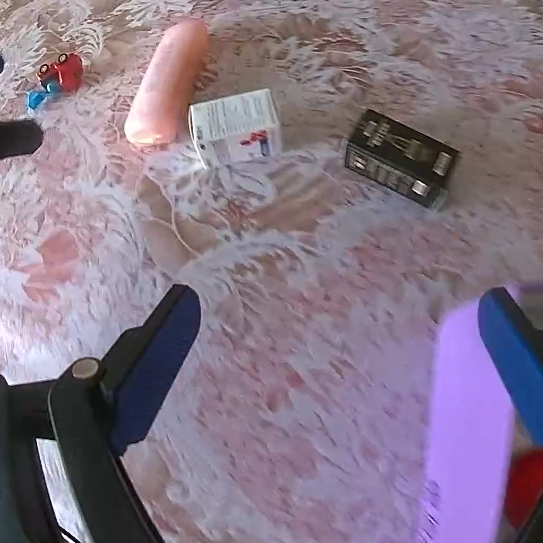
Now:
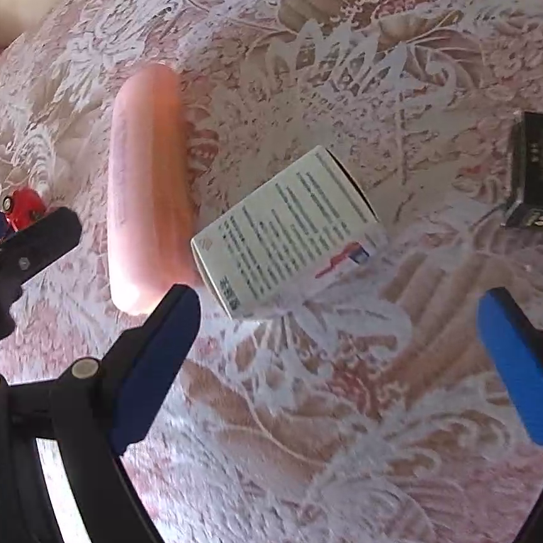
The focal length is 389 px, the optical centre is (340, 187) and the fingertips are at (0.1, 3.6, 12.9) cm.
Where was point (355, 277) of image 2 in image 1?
[258, 162]
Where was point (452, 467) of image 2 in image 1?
[267, 279]
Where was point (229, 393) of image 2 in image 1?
[164, 200]
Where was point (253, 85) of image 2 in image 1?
[248, 57]
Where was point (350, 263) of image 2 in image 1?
[259, 150]
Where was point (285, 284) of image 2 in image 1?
[226, 138]
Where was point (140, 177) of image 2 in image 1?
[170, 75]
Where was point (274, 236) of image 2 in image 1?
[231, 116]
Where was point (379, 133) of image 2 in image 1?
[300, 103]
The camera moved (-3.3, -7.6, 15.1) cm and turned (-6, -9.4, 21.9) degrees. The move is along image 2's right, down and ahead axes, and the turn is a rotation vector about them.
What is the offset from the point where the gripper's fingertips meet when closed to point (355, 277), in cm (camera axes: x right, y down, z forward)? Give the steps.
Same point in image 1: (258, 162)
Lens distortion: small
With the camera's turn undone = (258, 162) rotated by (6, 9.4, -21.9) degrees = (310, 143)
Parallax in y = 143 - 277 = -134 px
Pixels from centre = 143 - 187 = -44 px
Depth = (focal length * move down - pixels from centre * move ahead) / parallax = (389 * (-7.6) - (-44) * 15.1) / (-134) = (-2956.4 - (-664.4)) / (-134) = -2292 / (-134) = 17.1 cm
Right of the camera = (x - centre x) * depth / focal length = (355 - 340) * 17.1 / 389 = 0.7 cm
Down from the camera = (y - centre y) * depth / focal length = (277 - 187) * 17.1 / 389 = 4.0 cm
From the fingertips = (right, down, depth) - fingertips = (0.7, 4.0, 17.1) - (0.1, 3.6, 12.9) = (0.6, 0.4, 4.2) cm
Would closing now pinch that exact spot? no
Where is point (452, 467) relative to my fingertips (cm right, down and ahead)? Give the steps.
Same point in image 1: (267, 279)
Lens distortion: too large to triangulate
Depth by eye ≈ 12.9 cm
Right of the camera ≈ 4.8 cm
Down from the camera ≈ 12.0 cm
From the fingertips = (right, down, depth) - fingertips = (4.8, 12.0, 12.9) - (0.1, 3.6, 12.9) = (4.7, 8.4, 0.0) cm
Would closing now pinch that exact spot? no
